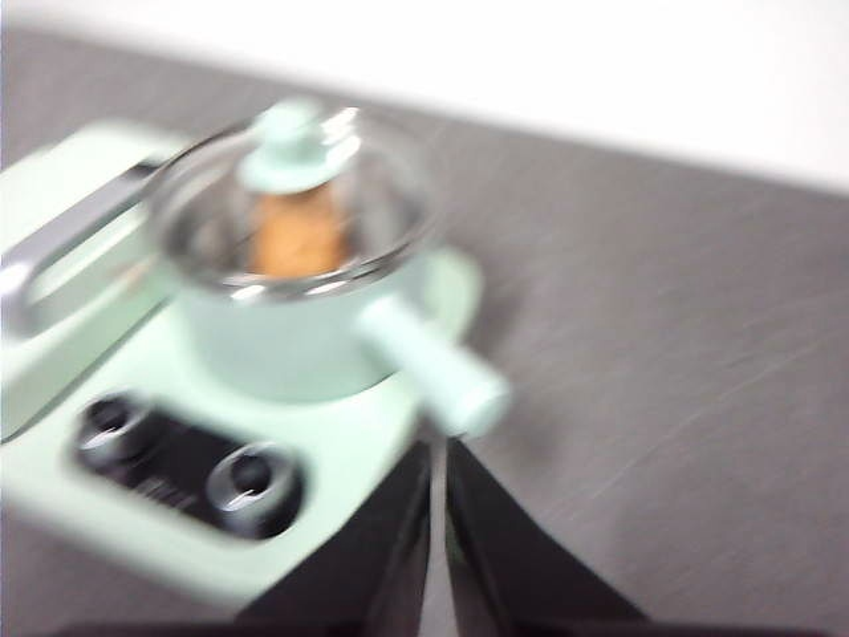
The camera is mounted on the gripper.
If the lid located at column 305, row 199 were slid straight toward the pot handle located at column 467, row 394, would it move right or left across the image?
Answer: right
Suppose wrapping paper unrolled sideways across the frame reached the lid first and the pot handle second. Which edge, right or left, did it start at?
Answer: left
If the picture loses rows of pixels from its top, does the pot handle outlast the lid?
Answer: yes
